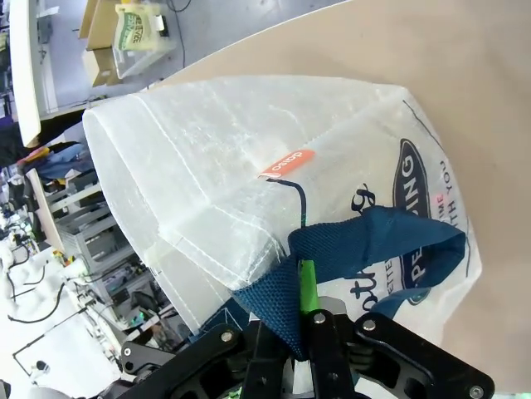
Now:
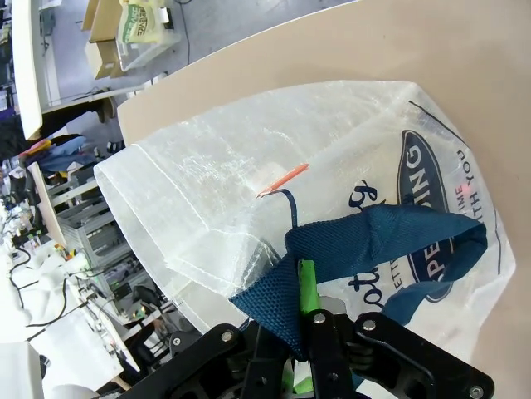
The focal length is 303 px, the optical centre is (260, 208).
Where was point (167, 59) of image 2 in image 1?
[162, 66]
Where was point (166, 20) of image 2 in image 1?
[161, 28]
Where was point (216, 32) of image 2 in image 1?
[210, 38]
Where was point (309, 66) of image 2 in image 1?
[291, 68]
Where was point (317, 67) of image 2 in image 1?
[299, 68]
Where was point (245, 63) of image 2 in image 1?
[233, 67]
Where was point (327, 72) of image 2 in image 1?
[308, 73]
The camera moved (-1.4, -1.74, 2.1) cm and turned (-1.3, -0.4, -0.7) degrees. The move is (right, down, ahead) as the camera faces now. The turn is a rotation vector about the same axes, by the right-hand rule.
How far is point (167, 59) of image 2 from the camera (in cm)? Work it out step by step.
Match in image 1: (162, 66)
Lens distortion: too large to triangulate
Depth: about 162.0 cm
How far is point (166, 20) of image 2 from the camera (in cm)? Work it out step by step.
Match in image 1: (161, 28)
Lens distortion: too large to triangulate
Depth: about 142.2 cm
